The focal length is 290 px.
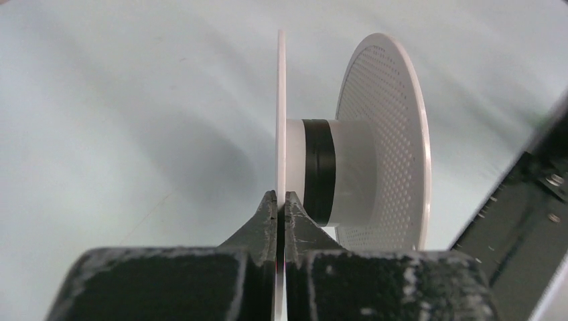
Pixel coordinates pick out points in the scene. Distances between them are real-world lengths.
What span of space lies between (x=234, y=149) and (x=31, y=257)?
0.271 m

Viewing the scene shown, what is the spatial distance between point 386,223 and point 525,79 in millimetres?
486

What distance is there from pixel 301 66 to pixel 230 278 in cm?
43.7

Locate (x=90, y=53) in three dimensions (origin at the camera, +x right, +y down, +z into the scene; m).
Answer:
(-0.287, -0.158, 0.417)

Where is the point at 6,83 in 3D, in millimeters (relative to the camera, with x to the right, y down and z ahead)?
(-386, -107, 395)

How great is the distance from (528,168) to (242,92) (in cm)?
43.4

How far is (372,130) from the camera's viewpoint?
0.181 metres

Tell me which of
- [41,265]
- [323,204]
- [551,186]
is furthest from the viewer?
[551,186]

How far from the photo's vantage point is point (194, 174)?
381 millimetres

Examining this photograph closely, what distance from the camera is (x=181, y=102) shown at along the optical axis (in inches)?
16.05

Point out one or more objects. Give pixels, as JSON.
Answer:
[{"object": "dark band", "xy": [318, 170]}]

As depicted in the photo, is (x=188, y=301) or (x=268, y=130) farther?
(x=268, y=130)

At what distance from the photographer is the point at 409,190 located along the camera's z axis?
138 millimetres

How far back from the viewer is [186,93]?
0.412m

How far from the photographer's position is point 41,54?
0.411 m

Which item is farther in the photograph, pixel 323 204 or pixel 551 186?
pixel 551 186

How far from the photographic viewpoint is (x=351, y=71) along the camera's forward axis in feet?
0.708

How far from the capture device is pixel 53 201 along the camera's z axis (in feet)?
1.173
